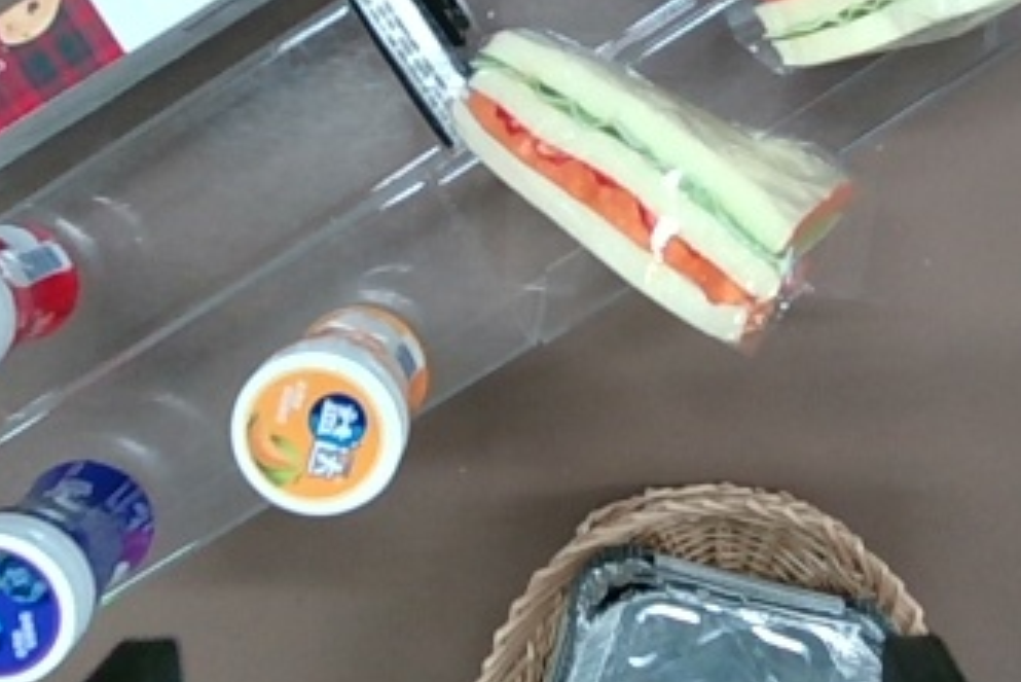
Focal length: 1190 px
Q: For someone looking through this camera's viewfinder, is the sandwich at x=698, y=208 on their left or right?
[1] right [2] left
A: 1
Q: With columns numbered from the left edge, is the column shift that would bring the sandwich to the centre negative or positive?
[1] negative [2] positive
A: 1
